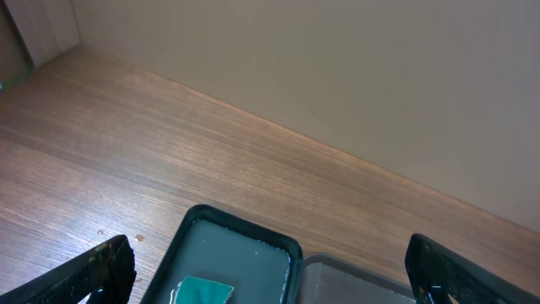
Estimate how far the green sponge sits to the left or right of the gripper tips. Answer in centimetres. 9.1 left
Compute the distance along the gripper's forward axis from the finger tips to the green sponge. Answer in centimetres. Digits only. 16.7
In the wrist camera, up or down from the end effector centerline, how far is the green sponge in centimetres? 24.4 down
